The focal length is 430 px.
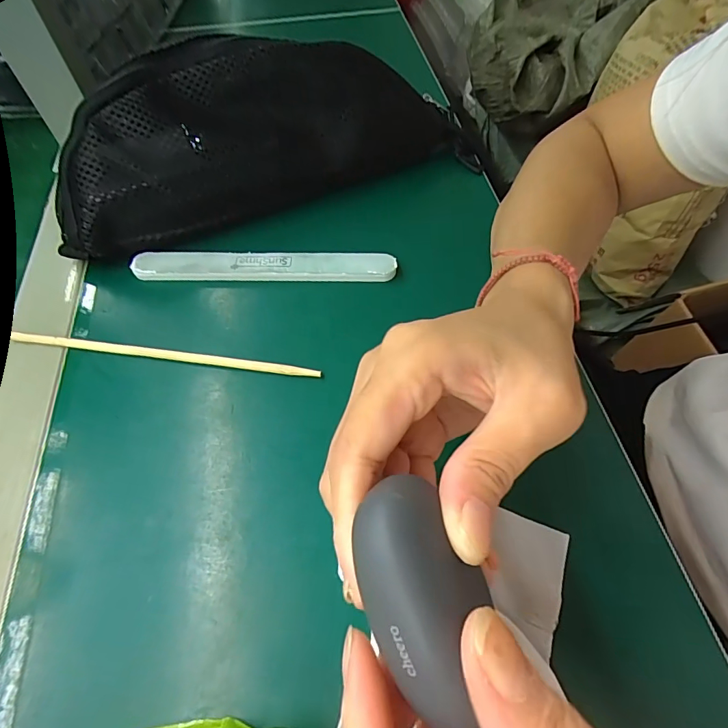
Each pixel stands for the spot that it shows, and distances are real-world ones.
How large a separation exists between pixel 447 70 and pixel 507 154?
0.481 m

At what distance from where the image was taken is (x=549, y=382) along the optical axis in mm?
136

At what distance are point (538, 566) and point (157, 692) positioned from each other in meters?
0.170

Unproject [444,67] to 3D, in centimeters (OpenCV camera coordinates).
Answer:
(27.1, -100.0, 144.3)

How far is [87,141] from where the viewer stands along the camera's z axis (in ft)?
0.829

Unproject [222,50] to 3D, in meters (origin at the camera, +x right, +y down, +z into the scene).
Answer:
(-0.089, -0.196, 0.269)

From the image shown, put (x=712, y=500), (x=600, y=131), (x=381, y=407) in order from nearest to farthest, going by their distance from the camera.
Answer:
(x=381, y=407), (x=600, y=131), (x=712, y=500)

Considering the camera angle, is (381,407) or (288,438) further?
(288,438)

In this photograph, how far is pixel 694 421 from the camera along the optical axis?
338mm

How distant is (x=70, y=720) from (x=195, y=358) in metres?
0.167

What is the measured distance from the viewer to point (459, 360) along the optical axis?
0.140 metres

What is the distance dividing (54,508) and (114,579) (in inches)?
1.94

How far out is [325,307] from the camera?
27.8 cm

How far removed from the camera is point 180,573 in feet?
0.640

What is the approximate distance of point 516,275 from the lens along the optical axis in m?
0.202

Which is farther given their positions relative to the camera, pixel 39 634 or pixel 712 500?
pixel 712 500

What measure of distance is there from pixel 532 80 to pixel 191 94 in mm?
993

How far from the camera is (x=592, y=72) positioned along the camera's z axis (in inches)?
36.37

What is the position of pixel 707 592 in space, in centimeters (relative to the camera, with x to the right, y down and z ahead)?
(25.3, 16.9, 31.6)

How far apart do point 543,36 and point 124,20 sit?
0.937m

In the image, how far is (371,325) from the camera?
10.53 inches

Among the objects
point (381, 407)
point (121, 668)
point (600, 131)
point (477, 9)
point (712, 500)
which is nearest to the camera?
point (381, 407)

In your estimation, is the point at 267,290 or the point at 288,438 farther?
the point at 267,290
